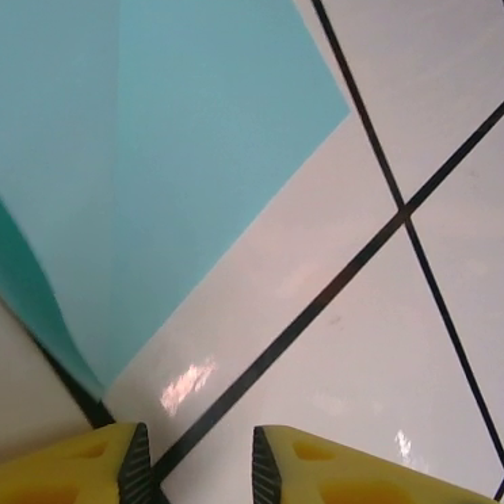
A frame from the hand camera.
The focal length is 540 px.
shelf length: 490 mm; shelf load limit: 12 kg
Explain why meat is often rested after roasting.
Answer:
Resting lets the juices settle back through the meat, so less runs out when it's cut.
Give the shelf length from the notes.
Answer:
The shelf length is 490 mm.
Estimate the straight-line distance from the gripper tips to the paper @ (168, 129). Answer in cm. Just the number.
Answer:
6.0
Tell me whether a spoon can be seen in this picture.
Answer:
No, there's no spoon.
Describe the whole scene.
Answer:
A light blue-green sheet, which looks like paper or thin fabric, lies on a shiny white surface crossed by dark lines, like tiles. Its left edge curls up to show a darker teal area. Two yellow gripper fingers with dark ridged tips reach in from the bottom.
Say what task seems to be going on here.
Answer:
The gripper seems to be handling or folding a thin, flat sheet, though it isn't holding it between its jaws.
